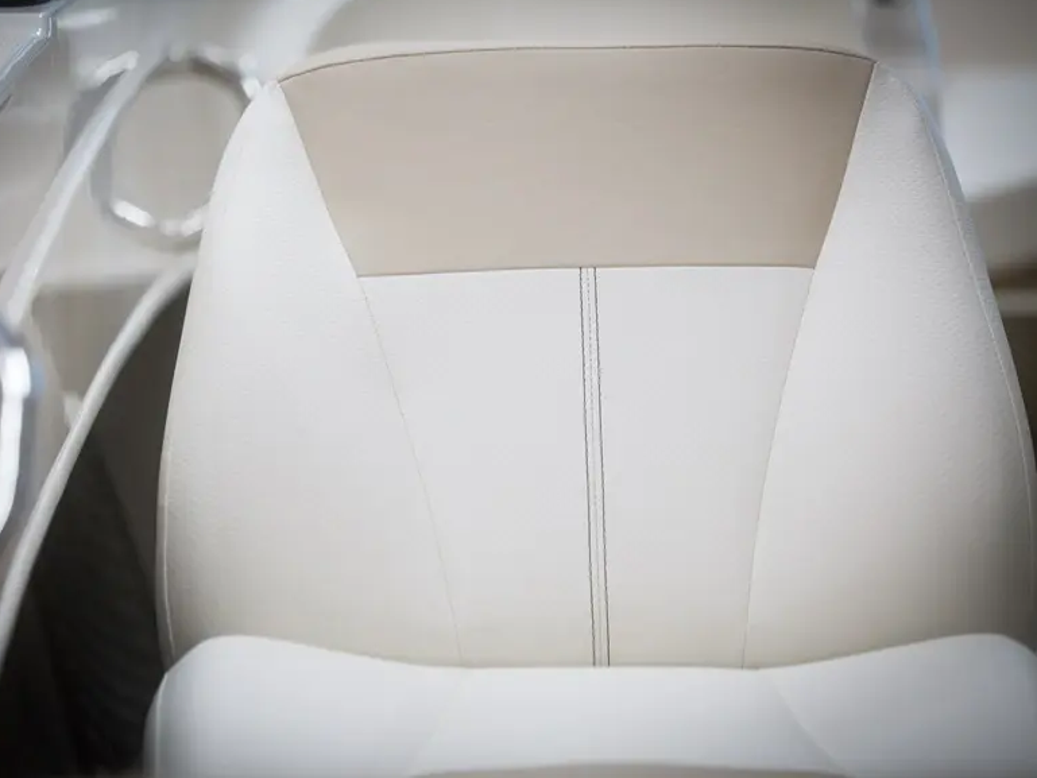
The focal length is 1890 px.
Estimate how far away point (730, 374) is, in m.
1.130
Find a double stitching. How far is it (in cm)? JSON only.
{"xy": [595, 464], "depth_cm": 112.6}
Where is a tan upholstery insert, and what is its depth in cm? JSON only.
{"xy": [577, 155], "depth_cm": 114.1}
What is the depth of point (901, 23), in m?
1.398
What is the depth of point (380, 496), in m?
1.104
